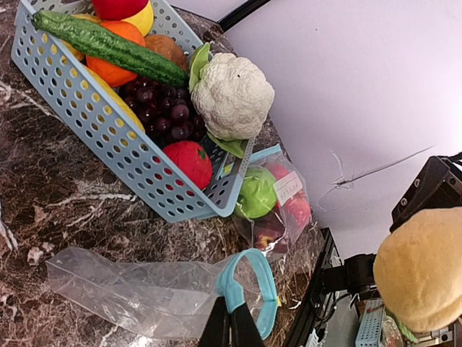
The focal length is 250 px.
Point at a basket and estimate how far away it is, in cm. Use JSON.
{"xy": [371, 316], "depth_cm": 68.0}
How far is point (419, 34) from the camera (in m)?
0.440
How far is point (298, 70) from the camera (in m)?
0.647
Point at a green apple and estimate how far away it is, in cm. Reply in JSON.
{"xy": [257, 199], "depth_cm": 32.8}
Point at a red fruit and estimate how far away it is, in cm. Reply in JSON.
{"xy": [188, 155], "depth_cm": 24.6}
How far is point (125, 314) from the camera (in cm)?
18.2
